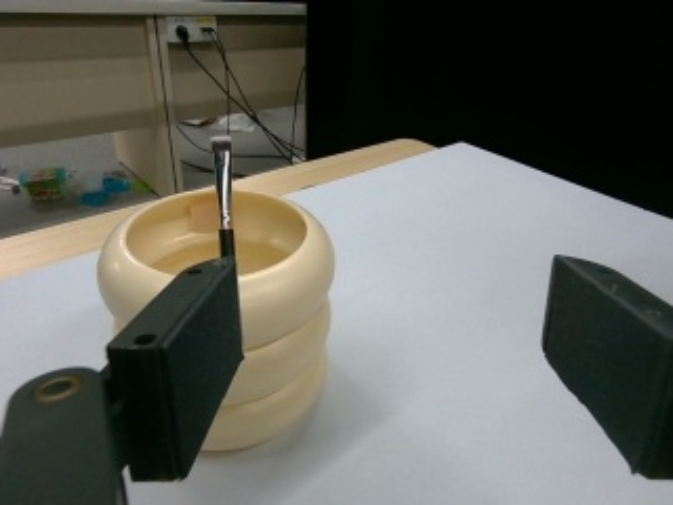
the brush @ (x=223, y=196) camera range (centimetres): 23.2
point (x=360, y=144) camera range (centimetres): 147.4
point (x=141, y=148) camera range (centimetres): 183.1
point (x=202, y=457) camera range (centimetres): 21.9
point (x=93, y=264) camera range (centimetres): 34.7
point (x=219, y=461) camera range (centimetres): 21.7
